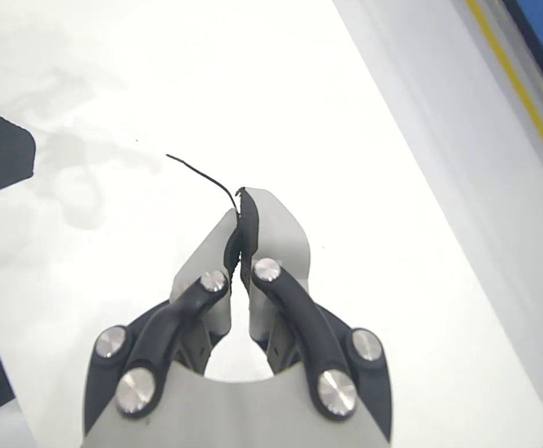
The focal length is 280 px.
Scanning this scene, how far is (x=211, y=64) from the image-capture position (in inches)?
13.60

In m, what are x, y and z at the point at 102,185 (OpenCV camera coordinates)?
(-0.190, -0.045, 0.277)

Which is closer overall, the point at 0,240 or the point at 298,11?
the point at 0,240

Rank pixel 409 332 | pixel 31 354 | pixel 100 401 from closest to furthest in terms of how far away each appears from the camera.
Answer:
pixel 100 401
pixel 31 354
pixel 409 332

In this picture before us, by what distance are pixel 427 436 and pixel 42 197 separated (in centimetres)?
55.6

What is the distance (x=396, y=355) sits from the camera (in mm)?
383

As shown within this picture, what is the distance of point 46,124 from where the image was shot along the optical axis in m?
0.262

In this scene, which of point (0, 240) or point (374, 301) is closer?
point (0, 240)

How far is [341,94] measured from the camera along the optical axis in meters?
0.419

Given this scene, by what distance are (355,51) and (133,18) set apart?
346 mm

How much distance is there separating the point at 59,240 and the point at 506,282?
1771mm

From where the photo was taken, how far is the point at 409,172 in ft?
1.458

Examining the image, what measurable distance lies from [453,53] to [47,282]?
196.9cm

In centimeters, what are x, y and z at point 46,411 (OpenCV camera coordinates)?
(-21.0, 17.5, 23.1)

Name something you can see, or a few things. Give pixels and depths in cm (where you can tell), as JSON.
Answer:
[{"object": "zip tie", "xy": [198, 172]}, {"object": "table", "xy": [310, 93], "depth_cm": 39.8}]

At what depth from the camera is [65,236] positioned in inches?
10.09

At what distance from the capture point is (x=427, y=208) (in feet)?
1.455

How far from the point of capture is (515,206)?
1468 mm
